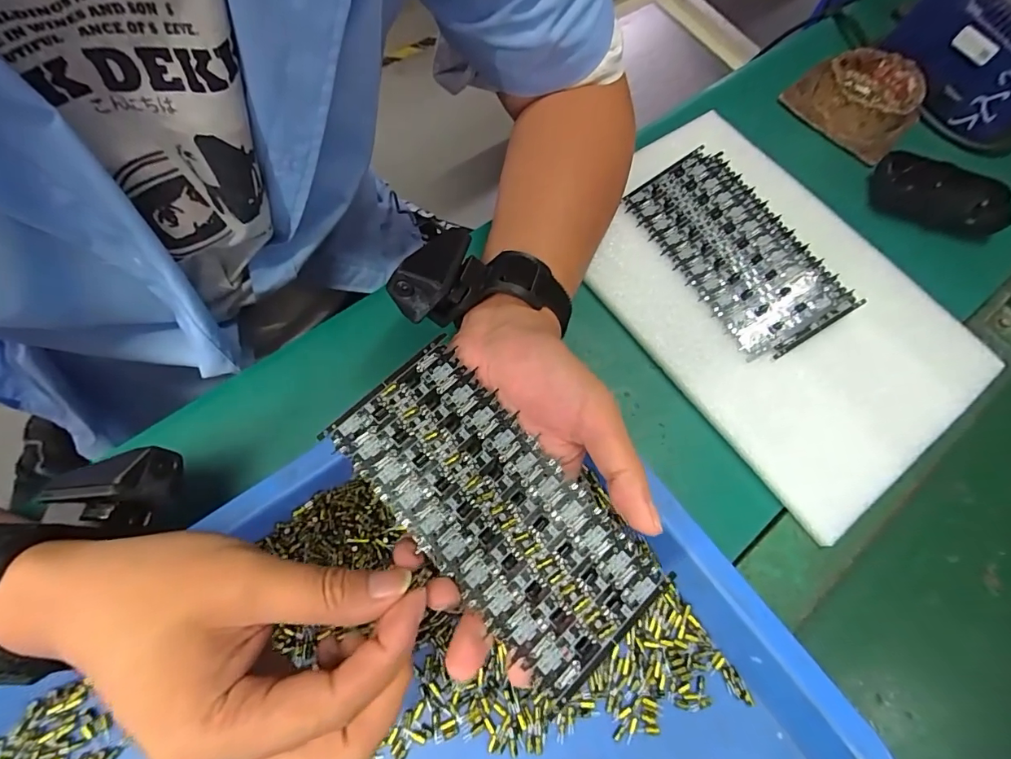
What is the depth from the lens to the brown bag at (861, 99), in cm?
43.4
